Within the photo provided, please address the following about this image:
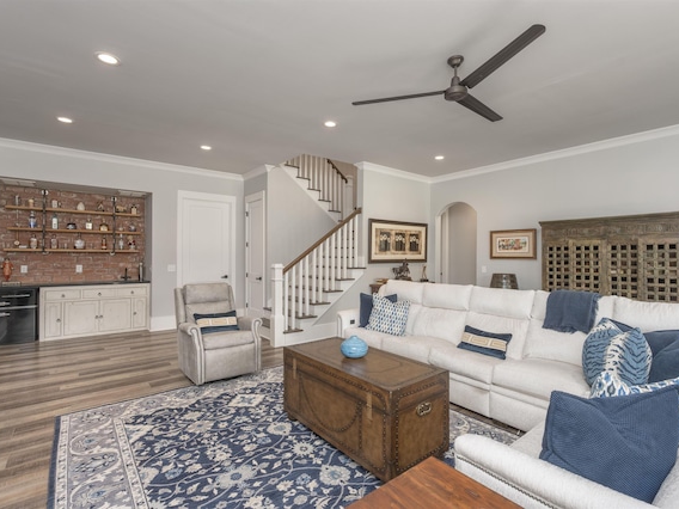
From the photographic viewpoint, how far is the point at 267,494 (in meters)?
2.03

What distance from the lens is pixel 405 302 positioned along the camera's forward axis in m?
3.99

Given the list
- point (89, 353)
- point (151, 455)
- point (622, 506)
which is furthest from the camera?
point (89, 353)

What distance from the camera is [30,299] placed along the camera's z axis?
17.4 ft

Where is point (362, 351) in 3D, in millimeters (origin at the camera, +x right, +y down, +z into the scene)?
(174, 717, 2674)

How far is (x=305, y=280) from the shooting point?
18.6 ft

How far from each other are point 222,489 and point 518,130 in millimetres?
4596

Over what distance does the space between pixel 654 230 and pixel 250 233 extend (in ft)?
19.4

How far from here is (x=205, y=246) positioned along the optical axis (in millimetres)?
6611

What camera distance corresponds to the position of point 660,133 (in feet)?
13.8

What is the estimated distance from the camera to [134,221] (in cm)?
659

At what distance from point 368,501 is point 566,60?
3.28 meters

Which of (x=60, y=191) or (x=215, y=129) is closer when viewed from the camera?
(x=215, y=129)

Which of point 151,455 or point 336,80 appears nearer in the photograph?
point 151,455

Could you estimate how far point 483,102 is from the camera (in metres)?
3.57

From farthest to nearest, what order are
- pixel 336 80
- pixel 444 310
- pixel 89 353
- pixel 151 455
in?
pixel 89 353 → pixel 444 310 → pixel 336 80 → pixel 151 455

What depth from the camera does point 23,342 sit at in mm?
5267

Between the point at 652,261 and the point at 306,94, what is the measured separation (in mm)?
4220

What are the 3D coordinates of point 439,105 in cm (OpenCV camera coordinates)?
(102, -151, 366)

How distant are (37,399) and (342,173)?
604 cm

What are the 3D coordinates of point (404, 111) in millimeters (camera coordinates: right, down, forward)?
(692, -1511, 3830)

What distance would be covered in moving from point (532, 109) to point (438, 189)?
3.22 metres

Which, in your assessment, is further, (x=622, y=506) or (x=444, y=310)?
(x=444, y=310)
